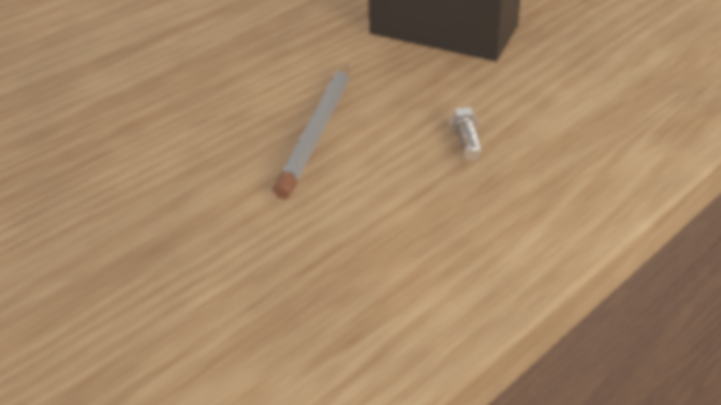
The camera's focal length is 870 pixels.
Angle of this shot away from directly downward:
47 degrees
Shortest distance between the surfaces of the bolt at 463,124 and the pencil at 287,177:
6cm
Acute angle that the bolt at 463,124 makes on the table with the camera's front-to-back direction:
2 degrees
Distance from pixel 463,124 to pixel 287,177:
9cm
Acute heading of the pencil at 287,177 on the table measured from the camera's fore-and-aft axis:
18 degrees
